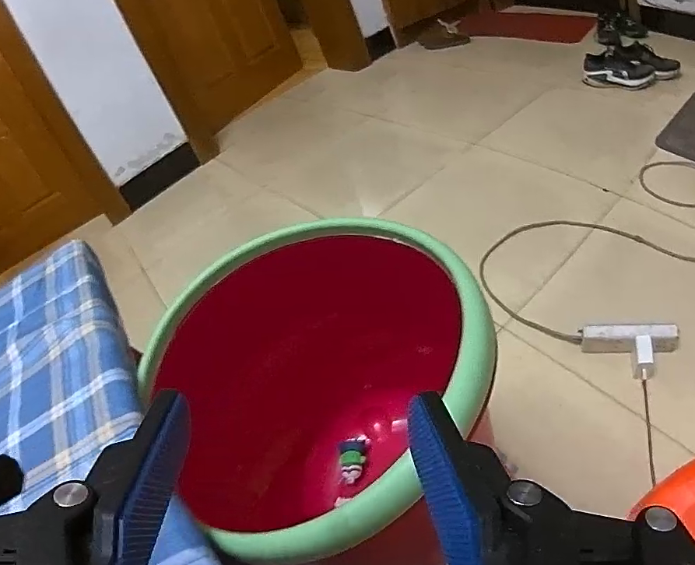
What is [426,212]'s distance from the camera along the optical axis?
4.006 feet

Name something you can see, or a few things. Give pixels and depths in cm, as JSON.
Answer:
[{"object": "blue plaid table", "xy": [42, 351], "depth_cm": 33.9}, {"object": "red bin", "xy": [314, 366], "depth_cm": 44.0}, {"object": "small wrapper", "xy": [353, 464], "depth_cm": 47.0}]

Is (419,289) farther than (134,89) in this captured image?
No

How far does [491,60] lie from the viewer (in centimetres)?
182.1

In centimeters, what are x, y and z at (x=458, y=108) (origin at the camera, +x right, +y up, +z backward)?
(39.8, 60.3, -157.8)

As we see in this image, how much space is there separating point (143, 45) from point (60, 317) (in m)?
1.599

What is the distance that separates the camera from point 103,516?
0.067 meters

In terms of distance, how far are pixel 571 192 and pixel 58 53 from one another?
5.649 feet

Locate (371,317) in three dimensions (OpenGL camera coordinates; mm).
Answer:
(20, -29, -407)

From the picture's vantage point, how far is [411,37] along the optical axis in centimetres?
224.6

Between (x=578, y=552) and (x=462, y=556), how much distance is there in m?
0.020

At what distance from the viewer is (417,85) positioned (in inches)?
71.87

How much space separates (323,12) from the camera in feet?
6.868

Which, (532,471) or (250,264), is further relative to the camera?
(532,471)

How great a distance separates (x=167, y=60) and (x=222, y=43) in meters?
0.490

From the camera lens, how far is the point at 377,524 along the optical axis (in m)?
0.195

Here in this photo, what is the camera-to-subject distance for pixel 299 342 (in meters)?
0.421

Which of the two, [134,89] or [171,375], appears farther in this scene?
[134,89]
